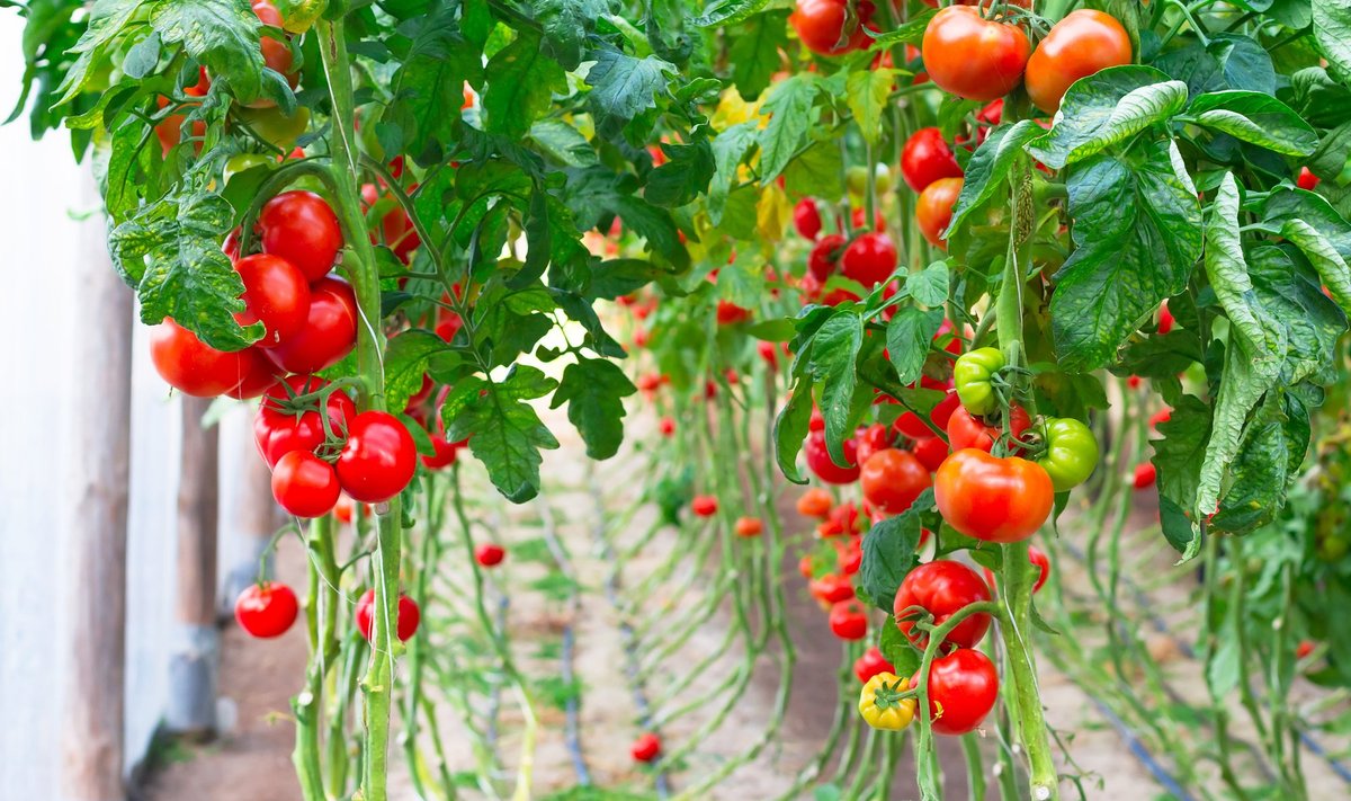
Q1. I'm curious how long the green leaf at pixel column 1121, row 250 is. Answer in a sentence.
A1. The longest visible dimension of the green leaf at pixel column 1121, row 250 is 5.4 in.

Q2. Depth to the serrated leaf at pixel column 1108, row 113, please. Answer in a sentence.
A2. Along the camera's viewing axis, the serrated leaf at pixel column 1108, row 113 is 41.4 in out.

Q3. How long is the ripening tomato at pixel column 200, row 363? Answer in a sentence.
A3. The longest visible dimension of the ripening tomato at pixel column 200, row 363 is 3.0 in.

